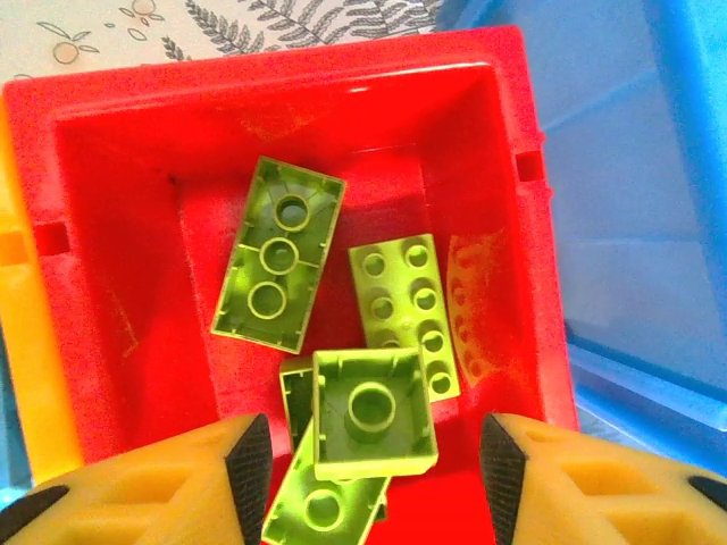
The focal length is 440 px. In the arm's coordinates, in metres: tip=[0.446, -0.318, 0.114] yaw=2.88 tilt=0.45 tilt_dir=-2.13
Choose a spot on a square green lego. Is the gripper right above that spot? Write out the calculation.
Square green lego: at (373, 411)
Going straight down, the gripper lands at: (356, 385)
Error right in the image ≈ 0.005 m
Error up in the image ≈ -0.008 m
Image right, in the arm's axes = (cos(yaw), sin(yaw)) = (cos(2.88), sin(2.88)) = (-0.966, 0.259)
Image up, in the arm's axes = (-sin(yaw), cos(yaw)) = (-0.259, -0.966)
Move = error right * image right + error up * image up = 0.005 * (-0.966, 0.259) + (-0.008) * (-0.259, -0.966) = (-0.003, 0.009) m
Target = tip + move = (0.446, -0.318) + (-0.003, 0.009) = (0.443, -0.309) m
Length of the move = sqrt((-0.003)^2 + 0.009^2) = 0.009 m
Lined up (within 0.02 m)? 0.009 < 0.02, so yes
